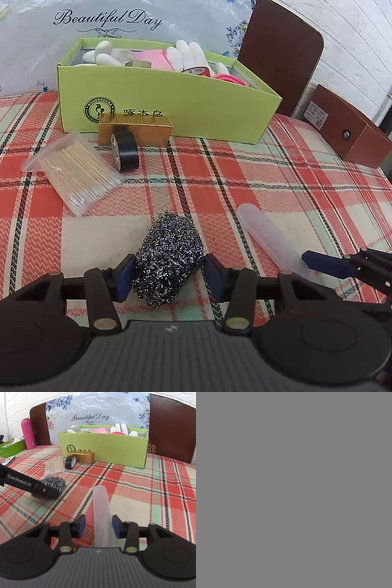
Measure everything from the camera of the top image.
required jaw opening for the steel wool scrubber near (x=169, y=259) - 0.038 metres
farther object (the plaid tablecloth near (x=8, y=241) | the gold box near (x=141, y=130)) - The gold box
